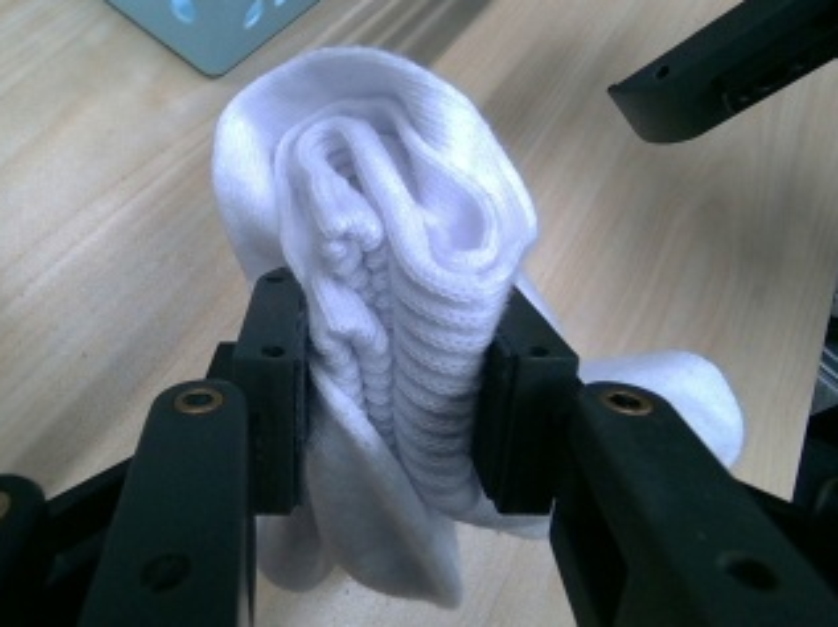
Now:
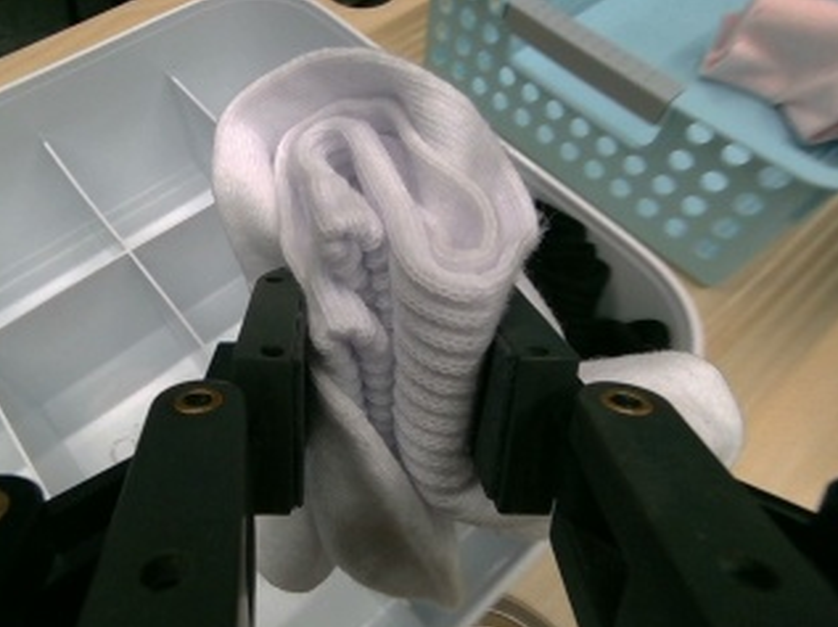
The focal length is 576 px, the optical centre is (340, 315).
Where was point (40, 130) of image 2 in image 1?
out of view
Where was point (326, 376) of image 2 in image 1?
moved
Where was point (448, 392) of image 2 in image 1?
moved
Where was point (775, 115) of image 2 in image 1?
out of view
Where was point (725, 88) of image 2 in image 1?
out of view
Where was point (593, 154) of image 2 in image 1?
out of view
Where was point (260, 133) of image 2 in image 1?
moved
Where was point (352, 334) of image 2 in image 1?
moved
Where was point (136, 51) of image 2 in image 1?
out of view
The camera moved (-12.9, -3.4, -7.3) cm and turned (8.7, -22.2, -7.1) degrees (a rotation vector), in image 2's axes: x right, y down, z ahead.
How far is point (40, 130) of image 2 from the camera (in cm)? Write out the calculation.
Match in image 1: out of view, so can't triangulate
Estimated depth ≈ 23.5 cm
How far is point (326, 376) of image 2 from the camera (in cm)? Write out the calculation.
Match in image 1: it moved, so can't triangulate
Estimated depth ≈ 9.3 cm
